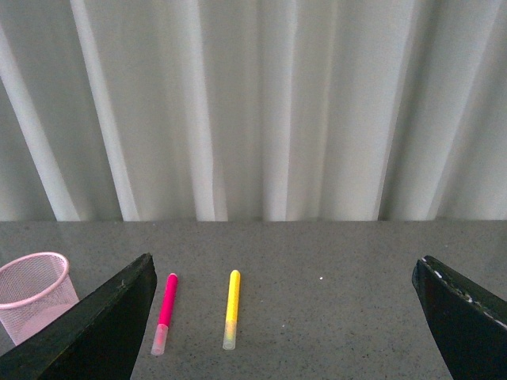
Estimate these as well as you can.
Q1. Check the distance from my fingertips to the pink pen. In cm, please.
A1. 38.2

